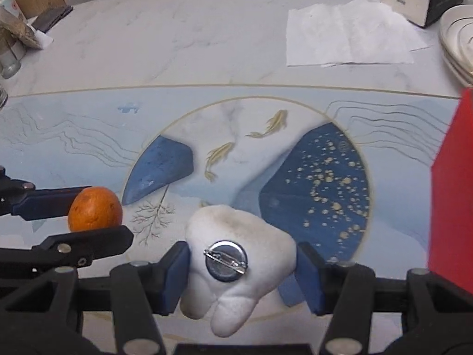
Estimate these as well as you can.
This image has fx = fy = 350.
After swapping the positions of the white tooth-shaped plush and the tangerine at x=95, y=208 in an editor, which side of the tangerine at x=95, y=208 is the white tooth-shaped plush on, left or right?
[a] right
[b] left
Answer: b
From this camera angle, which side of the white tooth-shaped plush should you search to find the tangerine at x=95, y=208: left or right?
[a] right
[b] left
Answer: b
